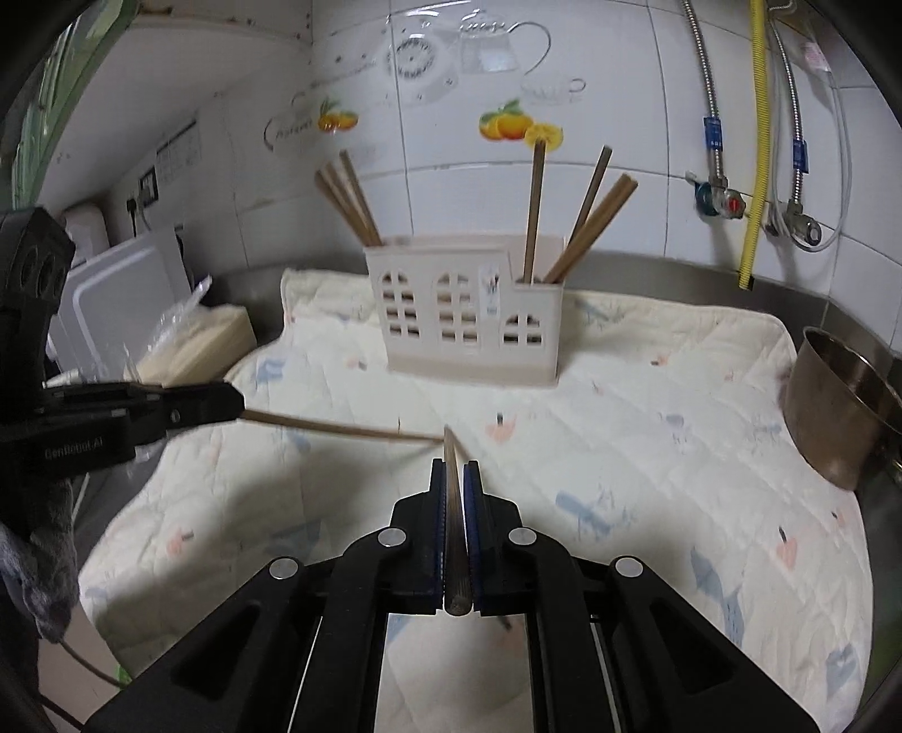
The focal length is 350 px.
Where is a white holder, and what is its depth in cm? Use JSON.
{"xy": [455, 311], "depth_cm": 32.3}
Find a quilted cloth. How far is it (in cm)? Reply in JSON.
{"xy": [659, 451], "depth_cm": 25.0}
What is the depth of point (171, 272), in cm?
43.8
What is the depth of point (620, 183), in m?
0.182
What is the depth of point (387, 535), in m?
0.077
